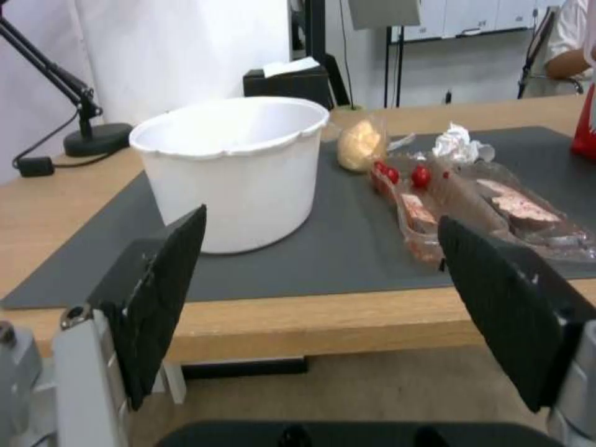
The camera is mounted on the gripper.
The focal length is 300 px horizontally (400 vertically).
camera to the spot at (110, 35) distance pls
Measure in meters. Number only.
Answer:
0.864
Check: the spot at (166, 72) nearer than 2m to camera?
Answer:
yes
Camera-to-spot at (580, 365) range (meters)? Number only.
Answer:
0.068
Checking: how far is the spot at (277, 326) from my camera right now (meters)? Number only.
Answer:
0.252
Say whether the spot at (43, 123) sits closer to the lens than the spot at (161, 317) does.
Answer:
no
